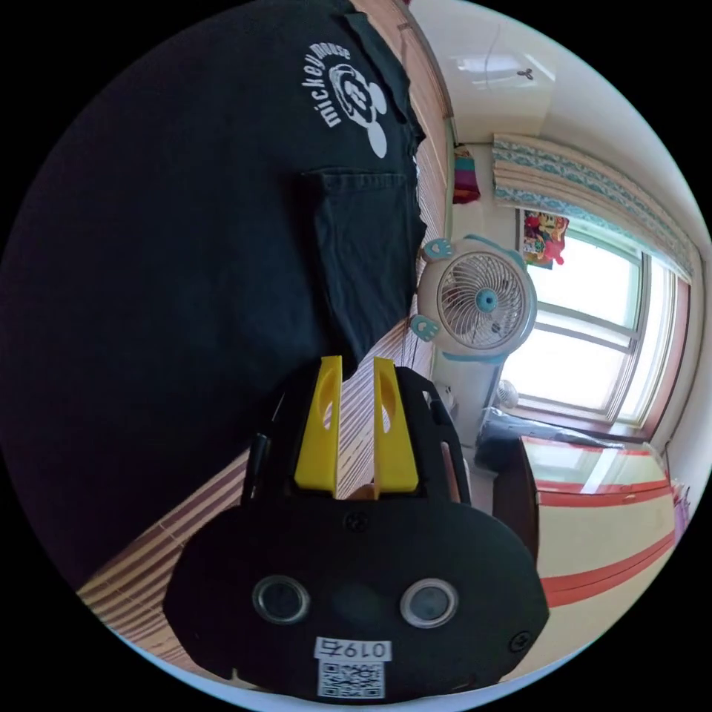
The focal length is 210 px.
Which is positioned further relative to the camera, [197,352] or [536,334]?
[536,334]

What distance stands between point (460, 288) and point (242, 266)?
66.8 centimetres

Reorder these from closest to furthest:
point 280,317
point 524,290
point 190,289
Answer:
point 190,289
point 280,317
point 524,290

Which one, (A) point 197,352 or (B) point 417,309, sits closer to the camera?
(A) point 197,352

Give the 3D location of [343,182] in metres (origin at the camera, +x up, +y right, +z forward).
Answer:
(0.213, -0.018, 0.197)

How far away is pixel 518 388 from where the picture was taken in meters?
2.323

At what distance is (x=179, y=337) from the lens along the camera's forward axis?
107 millimetres

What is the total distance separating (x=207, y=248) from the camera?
10.9cm

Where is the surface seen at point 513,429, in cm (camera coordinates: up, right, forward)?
(-65.3, 146.8, 159.3)

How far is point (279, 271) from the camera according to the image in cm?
17.2

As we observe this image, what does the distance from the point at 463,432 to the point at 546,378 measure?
1.367 metres

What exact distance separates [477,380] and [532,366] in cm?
91.1

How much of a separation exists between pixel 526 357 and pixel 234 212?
3.009 metres

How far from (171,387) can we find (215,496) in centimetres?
11.3

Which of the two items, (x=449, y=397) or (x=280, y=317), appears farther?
(x=449, y=397)

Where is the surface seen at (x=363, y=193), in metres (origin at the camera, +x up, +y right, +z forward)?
(0.233, 0.006, 0.237)

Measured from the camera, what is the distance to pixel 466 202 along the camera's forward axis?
1513 millimetres

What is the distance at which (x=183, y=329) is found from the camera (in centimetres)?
10.9

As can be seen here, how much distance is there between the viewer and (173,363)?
0.345ft

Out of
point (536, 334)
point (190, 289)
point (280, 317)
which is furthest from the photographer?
point (536, 334)

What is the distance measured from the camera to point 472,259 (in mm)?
582

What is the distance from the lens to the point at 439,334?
66.7cm

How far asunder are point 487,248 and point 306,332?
686mm
